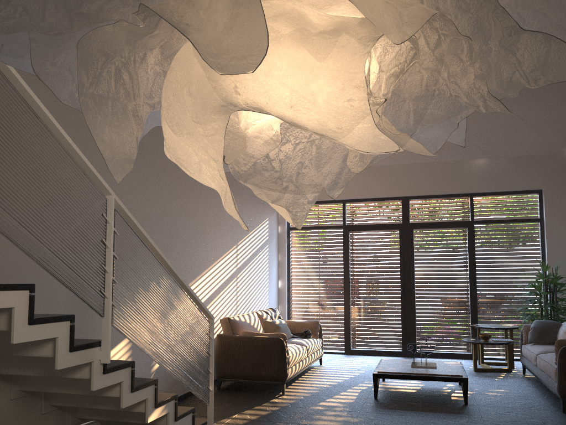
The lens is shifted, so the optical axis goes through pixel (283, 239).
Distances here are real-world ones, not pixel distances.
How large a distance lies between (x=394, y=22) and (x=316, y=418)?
15.5 feet

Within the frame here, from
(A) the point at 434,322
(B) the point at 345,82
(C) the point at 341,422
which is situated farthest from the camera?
(A) the point at 434,322

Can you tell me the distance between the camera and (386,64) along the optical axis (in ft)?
2.95

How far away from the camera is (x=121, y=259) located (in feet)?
9.95

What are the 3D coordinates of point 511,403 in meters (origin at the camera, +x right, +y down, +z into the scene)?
(2.55, 1.83, 5.47)

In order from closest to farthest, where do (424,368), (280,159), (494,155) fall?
(280,159), (424,368), (494,155)

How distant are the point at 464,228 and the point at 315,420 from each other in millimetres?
5293

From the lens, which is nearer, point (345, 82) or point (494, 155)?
point (345, 82)

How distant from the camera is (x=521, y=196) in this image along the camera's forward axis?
8.55 meters

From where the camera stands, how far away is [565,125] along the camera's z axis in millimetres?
6531

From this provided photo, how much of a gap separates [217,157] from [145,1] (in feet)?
0.81

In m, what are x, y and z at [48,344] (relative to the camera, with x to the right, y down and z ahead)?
(-1.27, 0.57, 2.65)

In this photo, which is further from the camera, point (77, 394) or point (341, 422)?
point (341, 422)

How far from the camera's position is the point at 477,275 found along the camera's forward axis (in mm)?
8642

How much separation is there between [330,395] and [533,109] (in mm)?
4226

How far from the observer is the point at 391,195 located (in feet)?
29.5

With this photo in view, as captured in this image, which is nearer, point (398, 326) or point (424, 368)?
point (424, 368)

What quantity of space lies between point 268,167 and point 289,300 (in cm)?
859

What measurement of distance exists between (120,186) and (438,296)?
6.20 metres

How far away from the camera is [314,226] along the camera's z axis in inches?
376

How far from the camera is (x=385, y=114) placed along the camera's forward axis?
1056 mm

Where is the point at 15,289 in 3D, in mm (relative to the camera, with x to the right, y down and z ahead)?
(-1256, 236, 2300)

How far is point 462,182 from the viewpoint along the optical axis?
28.5ft
